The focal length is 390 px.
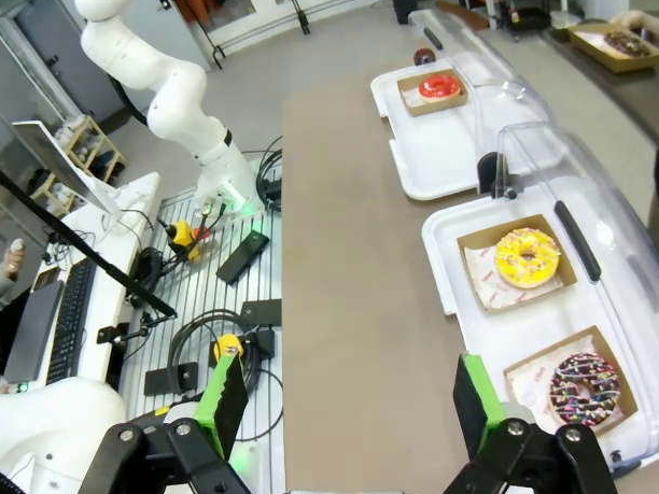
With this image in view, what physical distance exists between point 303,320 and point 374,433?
8.47 inches

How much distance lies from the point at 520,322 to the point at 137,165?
361.6cm

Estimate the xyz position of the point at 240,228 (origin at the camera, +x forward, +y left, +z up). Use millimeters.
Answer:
(1017, 235, 49)

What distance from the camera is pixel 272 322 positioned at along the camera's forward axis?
0.79 meters

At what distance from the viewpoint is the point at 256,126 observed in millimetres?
2782

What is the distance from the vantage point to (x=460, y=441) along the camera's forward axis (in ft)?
1.39

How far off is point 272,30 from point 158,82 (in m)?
3.79

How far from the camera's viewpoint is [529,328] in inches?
18.38

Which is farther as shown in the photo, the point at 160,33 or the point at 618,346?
the point at 160,33

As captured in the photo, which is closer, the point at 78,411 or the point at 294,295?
the point at 78,411

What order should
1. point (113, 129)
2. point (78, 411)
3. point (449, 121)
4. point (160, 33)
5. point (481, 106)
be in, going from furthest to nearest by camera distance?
point (113, 129)
point (160, 33)
point (449, 121)
point (481, 106)
point (78, 411)

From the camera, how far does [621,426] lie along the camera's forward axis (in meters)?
0.34

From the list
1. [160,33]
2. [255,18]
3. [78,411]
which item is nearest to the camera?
[78,411]

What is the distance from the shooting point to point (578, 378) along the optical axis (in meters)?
0.37

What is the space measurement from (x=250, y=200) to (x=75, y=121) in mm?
2936

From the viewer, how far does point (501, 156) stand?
1.751ft

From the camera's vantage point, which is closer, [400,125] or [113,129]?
[400,125]

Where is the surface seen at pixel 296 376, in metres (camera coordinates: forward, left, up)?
(0.555, 0.049, -0.191)

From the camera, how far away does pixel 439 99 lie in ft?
2.55

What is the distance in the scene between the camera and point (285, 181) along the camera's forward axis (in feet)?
2.73

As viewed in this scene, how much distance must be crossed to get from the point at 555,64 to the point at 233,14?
3.36 m

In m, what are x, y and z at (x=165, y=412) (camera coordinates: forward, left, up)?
(0.703, 0.338, -0.339)

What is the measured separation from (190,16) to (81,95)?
1.60 metres
